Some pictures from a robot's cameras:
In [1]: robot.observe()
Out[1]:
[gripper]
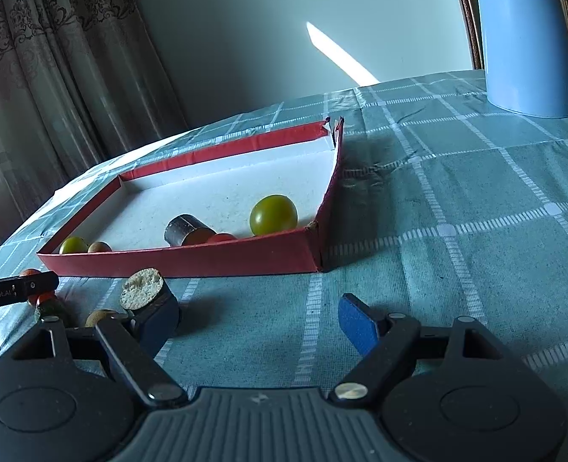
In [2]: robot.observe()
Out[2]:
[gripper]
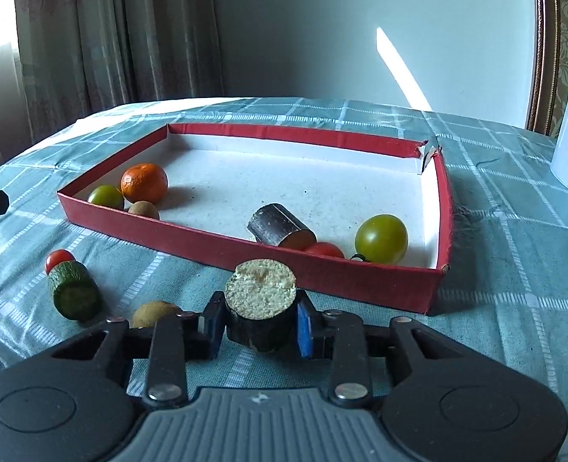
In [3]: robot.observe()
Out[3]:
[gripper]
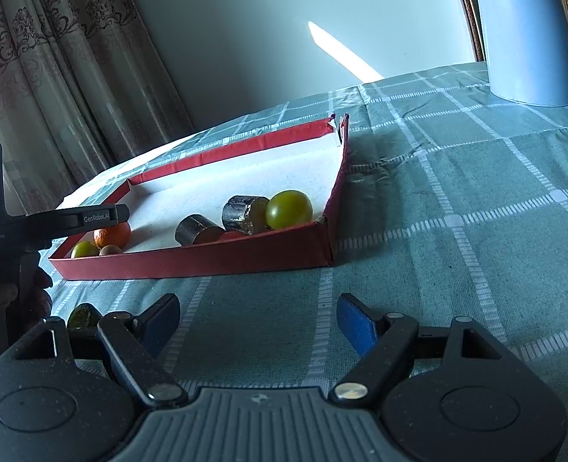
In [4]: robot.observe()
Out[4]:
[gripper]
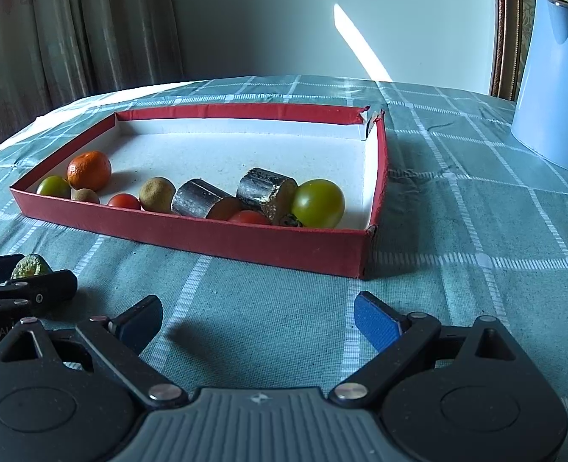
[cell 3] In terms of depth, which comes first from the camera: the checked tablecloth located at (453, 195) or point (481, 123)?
The checked tablecloth located at (453, 195)
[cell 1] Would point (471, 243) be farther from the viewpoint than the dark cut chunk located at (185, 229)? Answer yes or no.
No
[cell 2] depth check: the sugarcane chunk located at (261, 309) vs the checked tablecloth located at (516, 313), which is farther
The checked tablecloth
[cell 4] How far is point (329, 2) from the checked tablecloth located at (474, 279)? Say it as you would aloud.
One hundred four centimetres
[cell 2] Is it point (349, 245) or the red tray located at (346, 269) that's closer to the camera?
The red tray located at (346, 269)
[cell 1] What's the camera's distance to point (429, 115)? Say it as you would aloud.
Thirty-six centimetres
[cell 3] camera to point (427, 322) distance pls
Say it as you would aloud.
Fourteen centimetres
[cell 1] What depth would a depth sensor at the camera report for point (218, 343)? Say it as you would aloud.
Seventeen centimetres
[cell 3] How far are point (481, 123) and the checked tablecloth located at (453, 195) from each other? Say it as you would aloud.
Fifteen centimetres
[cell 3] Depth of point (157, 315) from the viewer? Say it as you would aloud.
Eleven centimetres
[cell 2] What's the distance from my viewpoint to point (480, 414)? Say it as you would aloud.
Four centimetres
